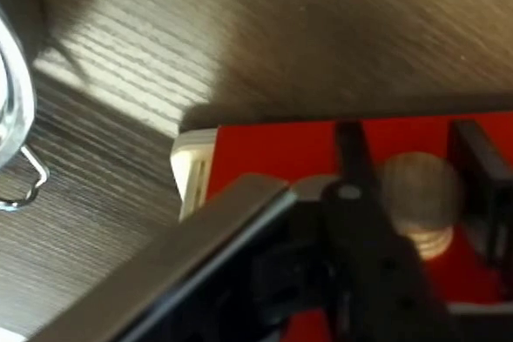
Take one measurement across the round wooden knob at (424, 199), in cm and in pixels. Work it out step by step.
True size ≈ 2.8 cm
Endpoints: (401, 153), (448, 246)
Size in pixels = sqrt((448 - 401)^2 + (246 - 153)^2) = 104 px
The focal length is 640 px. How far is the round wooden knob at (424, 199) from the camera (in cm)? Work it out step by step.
Depth = focal length * true size / size in pixels = 640 * 2.8 / 104 = 17.2 cm
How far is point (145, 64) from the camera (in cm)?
20.7
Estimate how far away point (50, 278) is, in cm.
28.7
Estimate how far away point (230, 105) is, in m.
0.217
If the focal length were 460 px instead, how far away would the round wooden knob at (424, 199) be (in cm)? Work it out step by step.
Depth = focal length * true size / size in pixels = 460 * 2.8 / 104 = 12.4 cm
